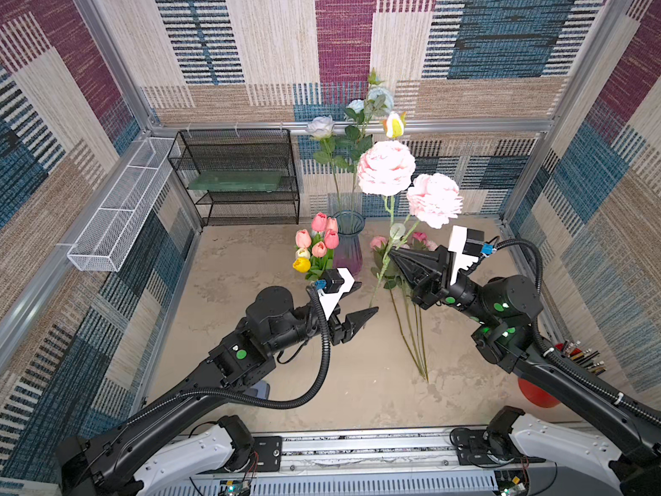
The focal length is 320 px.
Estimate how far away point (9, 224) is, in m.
0.55
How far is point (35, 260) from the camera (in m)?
0.60
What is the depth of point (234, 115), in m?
0.94
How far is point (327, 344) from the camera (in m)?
0.39
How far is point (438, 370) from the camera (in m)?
0.88
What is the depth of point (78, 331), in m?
0.70
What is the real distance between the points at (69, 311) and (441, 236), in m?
1.09
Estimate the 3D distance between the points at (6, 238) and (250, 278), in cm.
59.7
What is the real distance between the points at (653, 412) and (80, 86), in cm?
117.7
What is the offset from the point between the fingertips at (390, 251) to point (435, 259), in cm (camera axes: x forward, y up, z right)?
-1.4, -1.3, 7.2
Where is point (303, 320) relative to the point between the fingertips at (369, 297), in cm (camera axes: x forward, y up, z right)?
-7.2, -2.9, -11.8
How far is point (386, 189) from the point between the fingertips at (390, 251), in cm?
14.6
